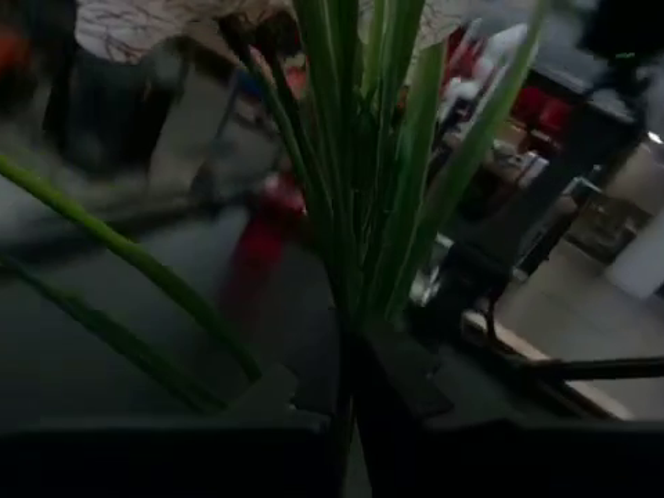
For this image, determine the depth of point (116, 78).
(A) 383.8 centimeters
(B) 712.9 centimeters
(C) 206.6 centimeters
(C)
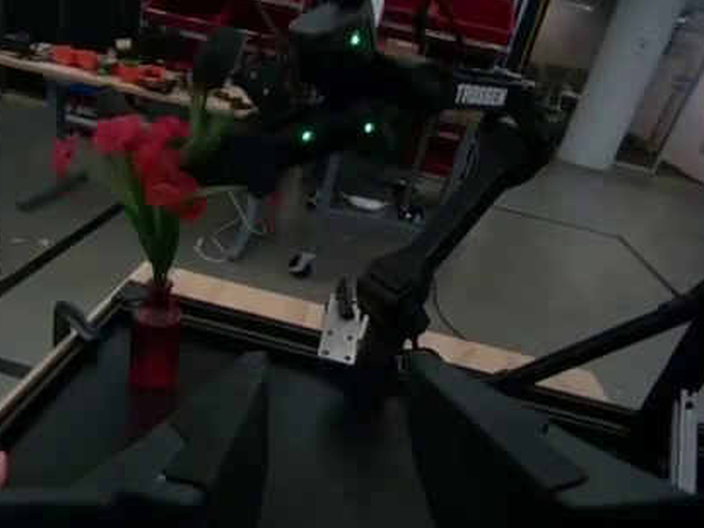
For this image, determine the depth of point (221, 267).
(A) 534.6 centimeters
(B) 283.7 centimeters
(B)
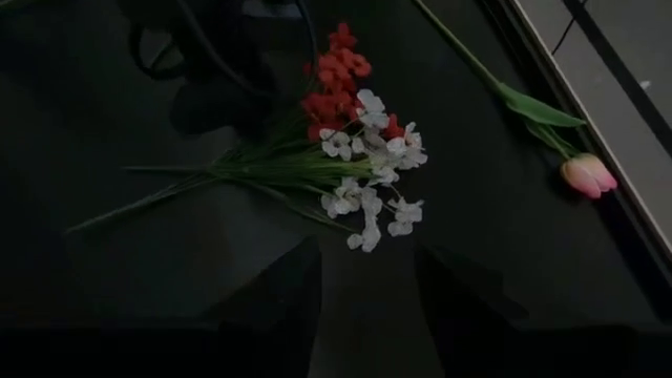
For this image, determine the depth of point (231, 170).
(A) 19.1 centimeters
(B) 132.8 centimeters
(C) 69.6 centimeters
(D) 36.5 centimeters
(D)
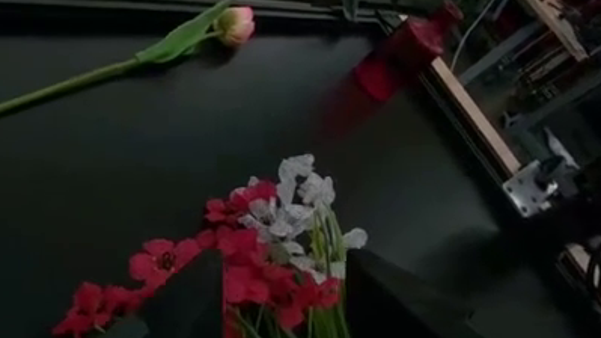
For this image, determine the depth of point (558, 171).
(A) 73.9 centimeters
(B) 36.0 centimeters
(A)
